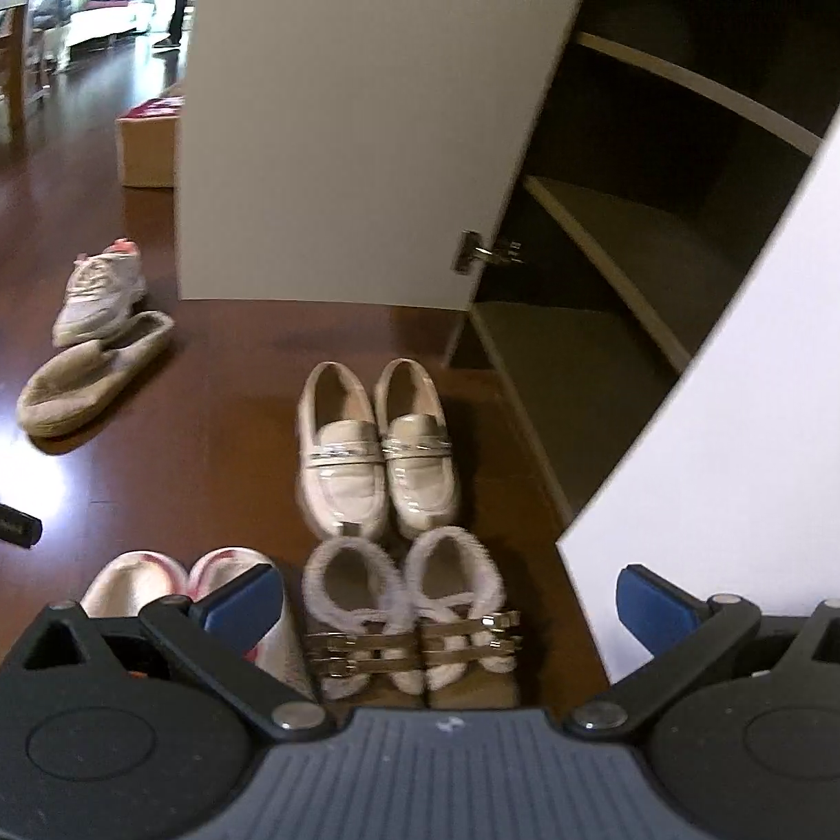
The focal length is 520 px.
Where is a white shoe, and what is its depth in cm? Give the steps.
Location: (407, 402)
Opposite edges: (383, 452), (449, 441)
Size in the image = sqrt((449 - 383)**2 + (452 - 441)**2) = 67 px
Physical size ~ 8.0 cm
Depth = focal length * physical size / size in the image = 520 * 8.0 / 67 = 62.1 cm
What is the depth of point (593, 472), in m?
0.541
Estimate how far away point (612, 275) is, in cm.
43.7
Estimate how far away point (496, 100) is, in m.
0.474
